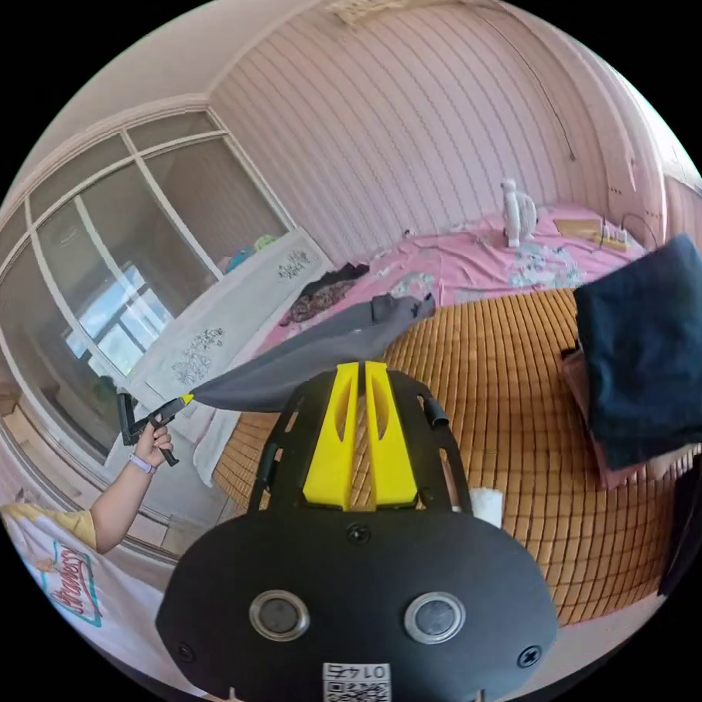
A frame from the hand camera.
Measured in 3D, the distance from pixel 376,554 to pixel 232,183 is 224.9 centimetres.
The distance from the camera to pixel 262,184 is 153.0 centimetres.
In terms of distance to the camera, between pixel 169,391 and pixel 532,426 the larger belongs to pixel 169,391.
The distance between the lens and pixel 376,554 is 3.7 centimetres.
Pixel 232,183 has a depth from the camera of 138.8 centimetres.
